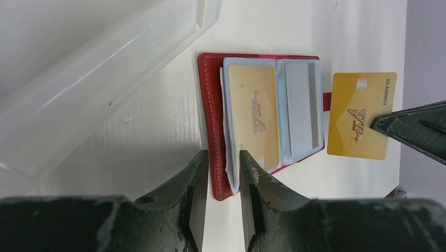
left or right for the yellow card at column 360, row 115 right
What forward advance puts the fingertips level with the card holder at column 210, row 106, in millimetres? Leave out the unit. 26
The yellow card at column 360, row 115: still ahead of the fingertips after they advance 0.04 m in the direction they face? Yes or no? Yes
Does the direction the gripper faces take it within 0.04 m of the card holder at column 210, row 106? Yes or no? Yes
